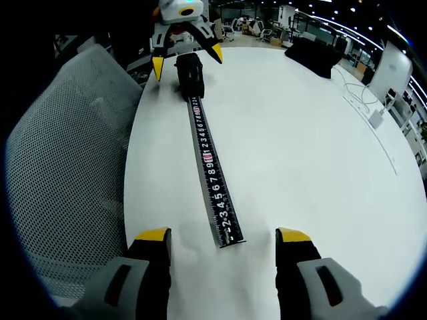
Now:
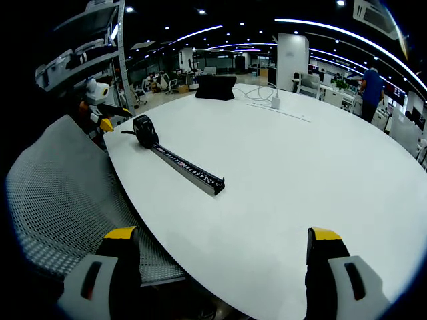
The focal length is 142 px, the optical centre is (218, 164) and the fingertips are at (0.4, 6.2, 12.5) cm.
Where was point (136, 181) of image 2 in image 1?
[146, 144]
